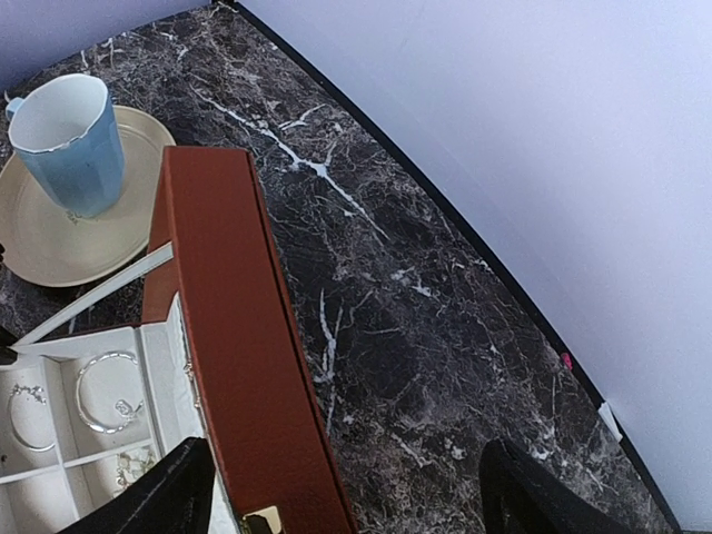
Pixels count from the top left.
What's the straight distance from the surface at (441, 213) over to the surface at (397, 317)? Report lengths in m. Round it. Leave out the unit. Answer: 0.14
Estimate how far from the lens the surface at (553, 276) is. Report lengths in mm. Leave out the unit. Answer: 371
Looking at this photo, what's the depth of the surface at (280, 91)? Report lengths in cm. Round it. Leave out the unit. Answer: 42
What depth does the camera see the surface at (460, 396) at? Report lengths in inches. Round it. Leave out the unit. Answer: 13
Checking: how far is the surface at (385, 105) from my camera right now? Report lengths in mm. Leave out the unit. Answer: 421
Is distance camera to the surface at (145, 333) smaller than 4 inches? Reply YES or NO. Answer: NO
